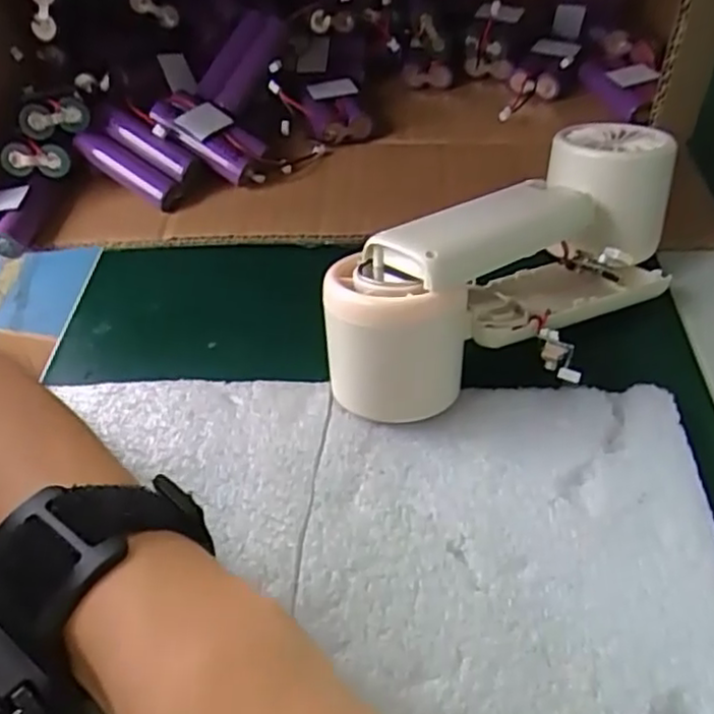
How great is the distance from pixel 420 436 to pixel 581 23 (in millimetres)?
397

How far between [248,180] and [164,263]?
0.071m

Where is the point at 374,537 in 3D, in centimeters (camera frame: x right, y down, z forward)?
(0.6, 6.4, 25.2)

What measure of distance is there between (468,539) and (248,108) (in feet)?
0.986

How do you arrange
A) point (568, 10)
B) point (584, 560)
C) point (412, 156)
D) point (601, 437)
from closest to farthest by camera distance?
point (584, 560) < point (601, 437) < point (412, 156) < point (568, 10)

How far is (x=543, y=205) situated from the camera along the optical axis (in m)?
0.304

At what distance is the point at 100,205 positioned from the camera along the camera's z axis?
407mm

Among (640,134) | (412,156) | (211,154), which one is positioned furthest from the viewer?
(412,156)

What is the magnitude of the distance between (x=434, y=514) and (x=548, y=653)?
6.0 centimetres

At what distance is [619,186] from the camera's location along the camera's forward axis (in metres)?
0.318

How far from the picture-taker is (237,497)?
26.4cm

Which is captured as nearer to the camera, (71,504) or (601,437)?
(71,504)

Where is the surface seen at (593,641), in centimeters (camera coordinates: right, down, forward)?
(7.5, 9.0, 22.4)

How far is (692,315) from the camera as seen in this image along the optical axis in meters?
0.336

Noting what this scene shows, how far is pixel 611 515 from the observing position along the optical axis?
253mm

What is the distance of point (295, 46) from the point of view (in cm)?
46.7

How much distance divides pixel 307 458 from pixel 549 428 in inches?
3.82

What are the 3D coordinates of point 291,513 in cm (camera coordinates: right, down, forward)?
(-2.4, 5.7, 25.9)

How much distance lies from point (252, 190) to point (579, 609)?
28.3cm

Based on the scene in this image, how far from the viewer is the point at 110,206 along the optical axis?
406 millimetres

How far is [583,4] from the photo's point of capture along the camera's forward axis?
512 millimetres

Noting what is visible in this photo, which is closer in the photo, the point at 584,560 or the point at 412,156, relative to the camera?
the point at 584,560
